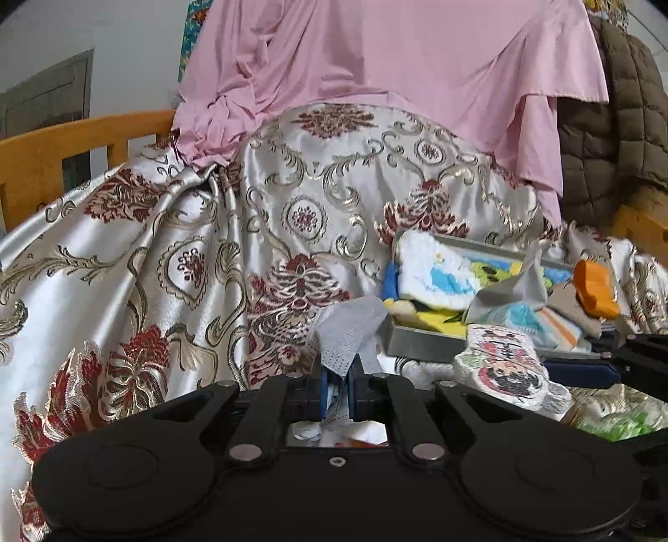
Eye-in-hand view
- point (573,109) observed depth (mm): 518
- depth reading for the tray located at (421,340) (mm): 271
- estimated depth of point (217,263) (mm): 269
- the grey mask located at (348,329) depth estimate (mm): 149
